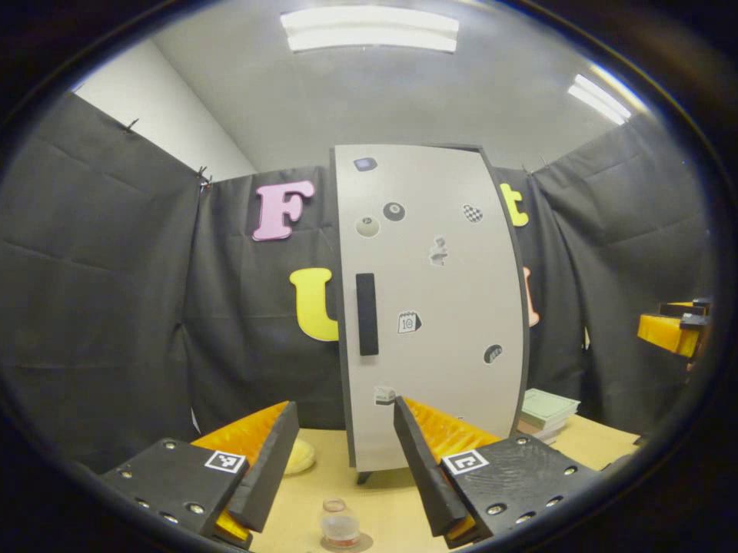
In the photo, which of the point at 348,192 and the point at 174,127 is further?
the point at 174,127

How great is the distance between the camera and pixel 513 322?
45.7 centimetres

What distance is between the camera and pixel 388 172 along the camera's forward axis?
1.752 feet

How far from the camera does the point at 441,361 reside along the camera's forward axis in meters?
0.45

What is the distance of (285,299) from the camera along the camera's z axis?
38.72 inches

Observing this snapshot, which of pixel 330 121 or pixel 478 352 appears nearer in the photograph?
pixel 478 352

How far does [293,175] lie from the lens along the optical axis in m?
1.17

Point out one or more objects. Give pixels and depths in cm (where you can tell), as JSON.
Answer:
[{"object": "black vertical handle", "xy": [367, 313], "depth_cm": 46.3}, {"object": "wooden table", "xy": [386, 502]}, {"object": "tall light-grey cabinet", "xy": [440, 307], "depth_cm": 47.2}, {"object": "small clear bottle", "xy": [340, 526]}]

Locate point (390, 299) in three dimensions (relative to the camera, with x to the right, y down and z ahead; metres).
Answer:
(0.042, 0.050, 0.480)

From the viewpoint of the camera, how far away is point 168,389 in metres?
0.66

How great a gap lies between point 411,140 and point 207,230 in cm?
224.3

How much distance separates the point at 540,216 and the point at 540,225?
69 millimetres

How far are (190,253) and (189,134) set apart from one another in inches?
50.88

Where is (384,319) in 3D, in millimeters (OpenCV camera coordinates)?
(32, 96, 474)

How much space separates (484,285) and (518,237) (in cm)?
90.8

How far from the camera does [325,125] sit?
2.00 m

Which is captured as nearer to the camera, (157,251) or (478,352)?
(478,352)

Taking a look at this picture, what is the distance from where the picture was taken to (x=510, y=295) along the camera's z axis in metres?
0.47
